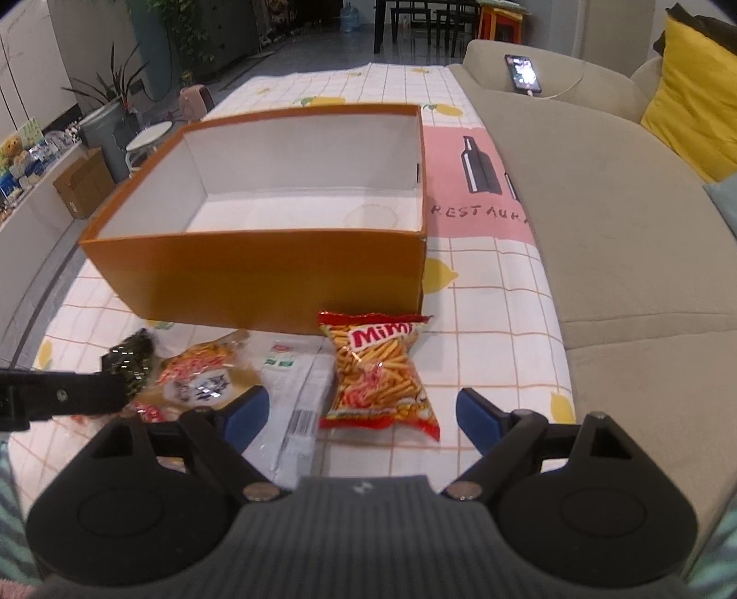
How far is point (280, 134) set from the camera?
1.174 ft

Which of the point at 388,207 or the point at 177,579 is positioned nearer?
the point at 177,579

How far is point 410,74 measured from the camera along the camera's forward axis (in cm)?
74.6

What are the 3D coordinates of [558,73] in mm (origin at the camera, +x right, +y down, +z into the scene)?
(546, -664, 682)

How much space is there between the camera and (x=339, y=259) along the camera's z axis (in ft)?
0.703

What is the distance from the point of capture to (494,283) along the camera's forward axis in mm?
315

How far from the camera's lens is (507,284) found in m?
0.313

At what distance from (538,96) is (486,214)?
0.599 metres

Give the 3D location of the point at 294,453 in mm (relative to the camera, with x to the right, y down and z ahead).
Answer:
(-42, 87, 197)

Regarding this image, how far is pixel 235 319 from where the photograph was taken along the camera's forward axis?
0.289m

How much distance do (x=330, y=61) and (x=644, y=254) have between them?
2.969 m

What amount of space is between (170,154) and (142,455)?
401mm

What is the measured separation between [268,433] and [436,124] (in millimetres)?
554

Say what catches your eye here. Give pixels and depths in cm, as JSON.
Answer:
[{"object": "white sachet", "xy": [305, 396], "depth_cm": 23.3}, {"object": "phone", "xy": [523, 74], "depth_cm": 67.9}, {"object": "orange box", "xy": [258, 272], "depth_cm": 23.4}, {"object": "checked tablecloth", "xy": [484, 286], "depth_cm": 31.4}, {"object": "sofa", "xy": [621, 221], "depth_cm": 37.1}]

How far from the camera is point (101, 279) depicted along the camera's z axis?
362mm

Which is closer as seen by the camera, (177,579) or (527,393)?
(177,579)

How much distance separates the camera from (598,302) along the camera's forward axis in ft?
1.012

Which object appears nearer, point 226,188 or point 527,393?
point 527,393
